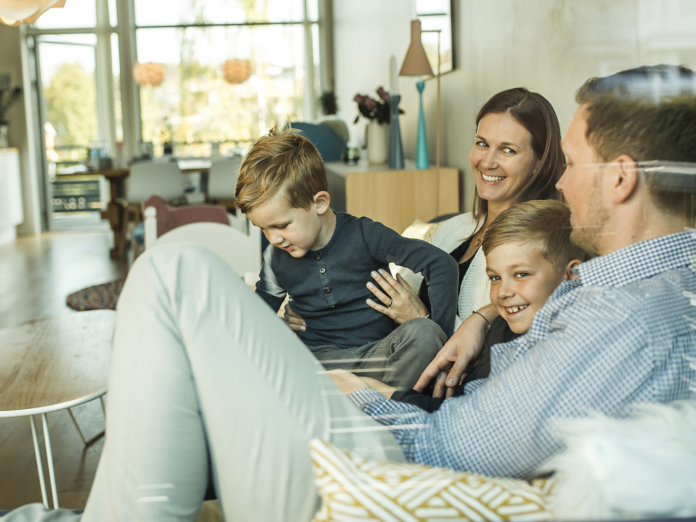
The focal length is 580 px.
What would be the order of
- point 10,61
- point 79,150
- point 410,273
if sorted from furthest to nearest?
point 10,61, point 79,150, point 410,273

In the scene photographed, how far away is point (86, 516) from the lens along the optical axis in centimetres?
66

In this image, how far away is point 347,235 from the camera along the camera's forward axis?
29.2 inches

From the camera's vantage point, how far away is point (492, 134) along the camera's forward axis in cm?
82

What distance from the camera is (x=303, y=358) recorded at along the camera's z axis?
2.18 feet

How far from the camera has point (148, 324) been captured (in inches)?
23.8

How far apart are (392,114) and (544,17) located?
2.66ft

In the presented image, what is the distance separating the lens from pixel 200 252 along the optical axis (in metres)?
0.62

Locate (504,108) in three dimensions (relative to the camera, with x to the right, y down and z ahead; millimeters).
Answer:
(224, -217, 817)

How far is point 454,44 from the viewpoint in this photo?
1243 millimetres

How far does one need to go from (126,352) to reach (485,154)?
0.54 meters

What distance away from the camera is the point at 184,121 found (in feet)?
3.54

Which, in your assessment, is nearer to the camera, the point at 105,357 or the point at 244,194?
the point at 244,194

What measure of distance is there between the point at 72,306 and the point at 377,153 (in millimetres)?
2318

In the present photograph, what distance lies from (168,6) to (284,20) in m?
2.37

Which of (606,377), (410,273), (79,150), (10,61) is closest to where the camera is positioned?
(606,377)

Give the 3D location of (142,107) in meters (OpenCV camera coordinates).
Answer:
(-0.69, -0.51, 1.95)

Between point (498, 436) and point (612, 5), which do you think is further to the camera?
point (612, 5)

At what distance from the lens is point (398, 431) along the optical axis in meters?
0.69

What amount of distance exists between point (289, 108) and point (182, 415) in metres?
0.76

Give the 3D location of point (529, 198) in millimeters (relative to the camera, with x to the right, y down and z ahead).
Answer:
(238, -82, 749)

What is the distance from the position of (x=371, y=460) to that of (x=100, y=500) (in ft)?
1.01

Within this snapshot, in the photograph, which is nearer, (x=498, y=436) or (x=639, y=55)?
(x=498, y=436)
